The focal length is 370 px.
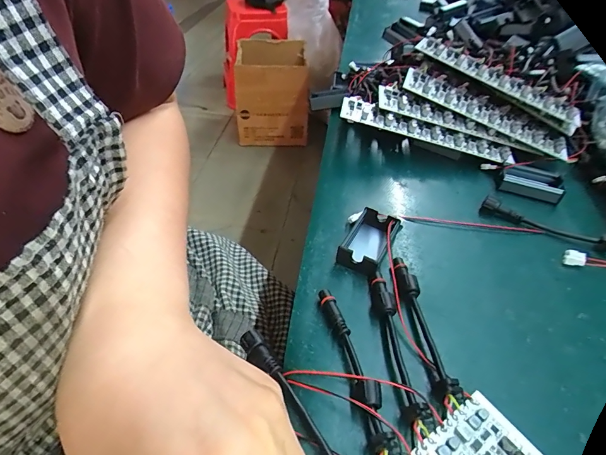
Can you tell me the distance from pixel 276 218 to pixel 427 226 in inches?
41.56

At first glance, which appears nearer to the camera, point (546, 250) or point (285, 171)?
point (546, 250)

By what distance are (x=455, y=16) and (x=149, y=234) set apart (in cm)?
65.9

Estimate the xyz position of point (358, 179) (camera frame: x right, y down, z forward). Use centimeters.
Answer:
(5.3, -4.5, 35.2)

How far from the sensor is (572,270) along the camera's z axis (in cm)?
27.6

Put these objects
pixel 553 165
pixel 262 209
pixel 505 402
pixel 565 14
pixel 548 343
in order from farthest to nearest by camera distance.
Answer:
pixel 262 209
pixel 565 14
pixel 553 165
pixel 548 343
pixel 505 402

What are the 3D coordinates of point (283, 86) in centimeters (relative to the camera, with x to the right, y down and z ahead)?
(-7.9, -55.9, 146.9)

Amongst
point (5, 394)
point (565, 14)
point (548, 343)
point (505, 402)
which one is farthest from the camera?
point (565, 14)

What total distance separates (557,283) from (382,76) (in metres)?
0.297

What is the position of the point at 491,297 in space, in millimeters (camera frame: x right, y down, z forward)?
(128, 48, 250)

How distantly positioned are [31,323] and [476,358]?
218 millimetres

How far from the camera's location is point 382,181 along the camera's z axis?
349mm

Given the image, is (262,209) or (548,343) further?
(262,209)

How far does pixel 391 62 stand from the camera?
0.495m

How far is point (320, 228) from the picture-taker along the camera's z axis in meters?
0.288

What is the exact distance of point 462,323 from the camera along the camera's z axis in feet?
0.758

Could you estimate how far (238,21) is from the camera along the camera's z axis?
169.4 centimetres

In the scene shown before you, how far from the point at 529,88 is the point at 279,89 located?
4.006ft

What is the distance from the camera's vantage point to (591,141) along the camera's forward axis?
1.292 ft

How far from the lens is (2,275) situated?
10.2 cm

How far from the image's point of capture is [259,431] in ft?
0.395

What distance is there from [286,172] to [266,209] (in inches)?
9.63

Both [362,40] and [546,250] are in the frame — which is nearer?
[546,250]
